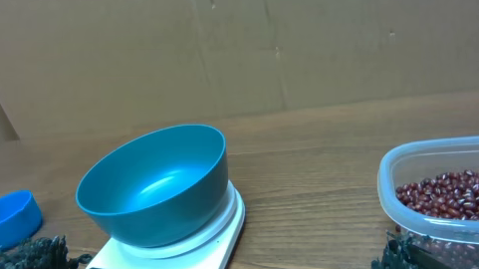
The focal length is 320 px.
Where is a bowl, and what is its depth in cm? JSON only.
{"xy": [151, 189], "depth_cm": 41.8}
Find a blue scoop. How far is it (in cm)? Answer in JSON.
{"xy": [5, 222], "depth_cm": 44.1}
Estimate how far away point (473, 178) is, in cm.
27.9
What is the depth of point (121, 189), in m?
0.405
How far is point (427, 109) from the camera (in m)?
0.504
